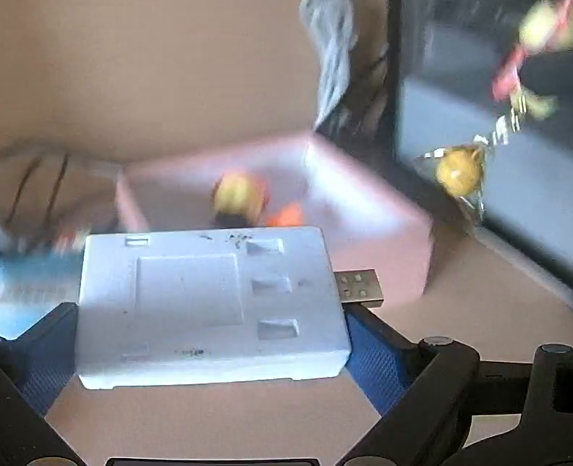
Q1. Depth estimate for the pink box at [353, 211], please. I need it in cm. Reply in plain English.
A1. It's about 47.2 centimeters away.

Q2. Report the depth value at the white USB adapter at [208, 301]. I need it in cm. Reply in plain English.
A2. Its depth is about 13.8 centimeters.

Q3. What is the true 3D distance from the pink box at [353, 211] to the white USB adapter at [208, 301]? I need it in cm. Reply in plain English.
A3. Best guess: 34.5 centimeters.

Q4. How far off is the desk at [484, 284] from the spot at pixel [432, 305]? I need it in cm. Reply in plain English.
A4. I get 5.7 centimeters.

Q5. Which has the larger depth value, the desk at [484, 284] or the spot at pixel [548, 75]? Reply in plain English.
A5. The desk at [484, 284] is further away.

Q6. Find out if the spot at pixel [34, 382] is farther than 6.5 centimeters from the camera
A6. Yes

